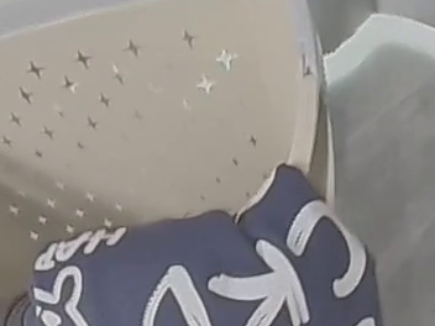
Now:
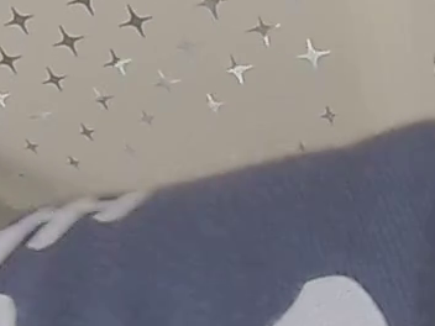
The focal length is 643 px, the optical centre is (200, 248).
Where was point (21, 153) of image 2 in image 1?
[30, 158]
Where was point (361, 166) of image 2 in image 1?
[194, 236]
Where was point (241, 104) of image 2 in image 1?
[190, 132]
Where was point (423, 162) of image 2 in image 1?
[212, 236]
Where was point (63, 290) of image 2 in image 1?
[102, 273]
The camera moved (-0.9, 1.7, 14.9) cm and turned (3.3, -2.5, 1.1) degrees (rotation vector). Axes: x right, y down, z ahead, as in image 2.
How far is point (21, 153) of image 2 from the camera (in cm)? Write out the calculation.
Same point in image 1: (30, 158)
Lens distortion: too large to triangulate
Estimated depth ~ 39.1 cm
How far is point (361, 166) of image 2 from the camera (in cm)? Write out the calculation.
Same point in image 1: (194, 236)
Lens distortion: small
Corrected for the turn = (194, 236) rotated by (-3.3, 2.5, -1.1) degrees = (222, 273)
Parallax in x = 222 - 361 = -139 px
Pixels from centre = 222 - 200 = 22 px
Depth = (focal length * move right - pixels from centre * move ahead) / parallax = (643 * (-0.9) - 22 * 14.9) / (-139) = (-578.7 - 327.8) / (-139) = -906.5 / (-139) = 6.5 cm
